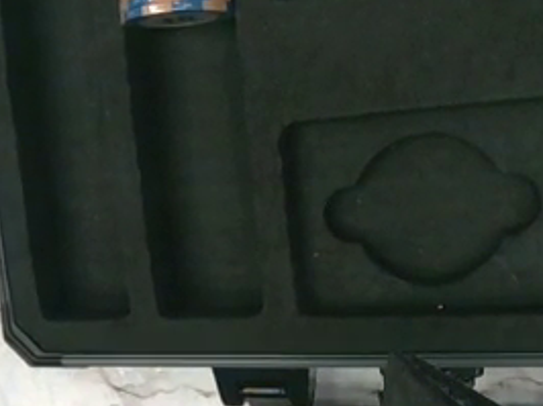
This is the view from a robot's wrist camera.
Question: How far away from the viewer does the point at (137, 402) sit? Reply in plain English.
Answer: The point at (137, 402) lies at roughly 362 mm from the camera.

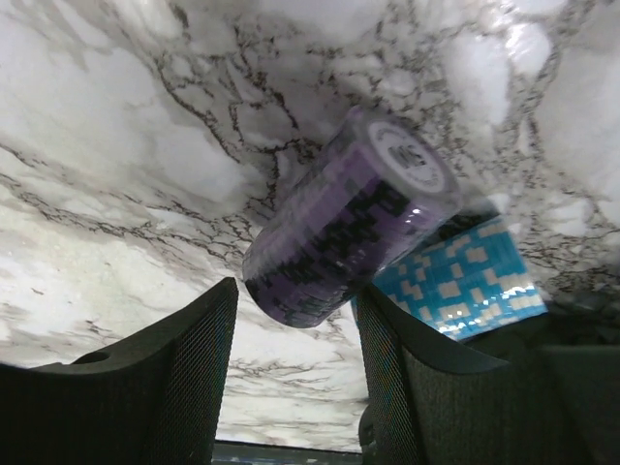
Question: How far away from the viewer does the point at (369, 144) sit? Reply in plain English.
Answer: The point at (369, 144) lies at roughly 94 mm from the camera.

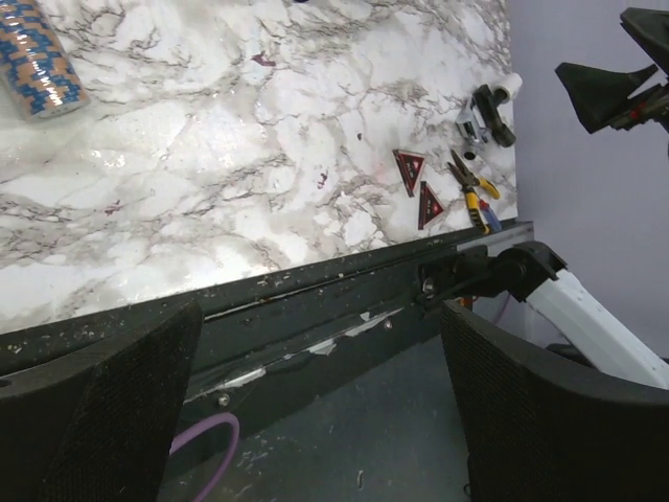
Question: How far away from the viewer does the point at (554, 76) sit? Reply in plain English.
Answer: The point at (554, 76) lies at roughly 767 mm from the camera.

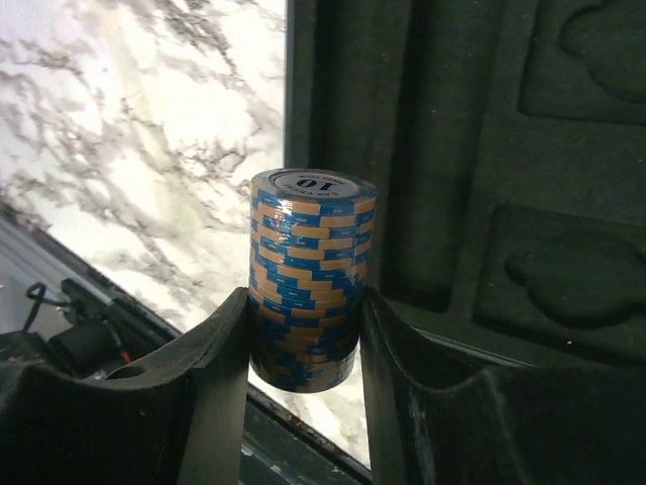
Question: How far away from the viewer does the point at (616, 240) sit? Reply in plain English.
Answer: The point at (616, 240) lies at roughly 181 mm from the camera.

